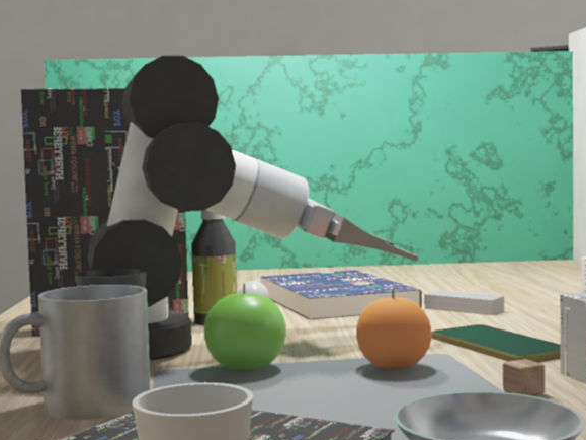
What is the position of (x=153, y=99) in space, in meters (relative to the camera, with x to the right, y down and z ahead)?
(-0.144, -0.124, 0.926)

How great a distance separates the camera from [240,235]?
5.402ft

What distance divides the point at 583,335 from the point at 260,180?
366 millimetres

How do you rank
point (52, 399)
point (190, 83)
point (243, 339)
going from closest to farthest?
point (52, 399), point (243, 339), point (190, 83)

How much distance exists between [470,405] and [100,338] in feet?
0.97

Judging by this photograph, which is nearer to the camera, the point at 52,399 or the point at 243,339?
the point at 52,399

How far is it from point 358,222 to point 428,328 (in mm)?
805

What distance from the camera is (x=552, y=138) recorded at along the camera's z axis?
5.461 ft

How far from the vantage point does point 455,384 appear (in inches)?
31.82

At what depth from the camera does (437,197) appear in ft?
5.45

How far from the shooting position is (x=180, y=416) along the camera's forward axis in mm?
472

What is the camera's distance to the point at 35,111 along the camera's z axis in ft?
3.48

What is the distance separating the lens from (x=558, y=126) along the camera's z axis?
1664mm

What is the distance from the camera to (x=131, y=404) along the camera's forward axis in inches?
29.38

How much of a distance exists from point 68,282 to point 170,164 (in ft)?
0.84

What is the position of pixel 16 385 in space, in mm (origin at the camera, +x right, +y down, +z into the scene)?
(-226, 135, 735)

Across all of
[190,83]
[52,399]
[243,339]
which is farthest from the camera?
[190,83]

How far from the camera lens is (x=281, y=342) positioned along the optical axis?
0.87 m

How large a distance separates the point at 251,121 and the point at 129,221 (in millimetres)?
734

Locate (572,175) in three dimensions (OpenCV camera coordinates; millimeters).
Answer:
(522, -82, 1672)

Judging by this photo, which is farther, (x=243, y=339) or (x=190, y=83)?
(x=190, y=83)

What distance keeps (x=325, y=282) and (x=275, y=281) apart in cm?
7.5
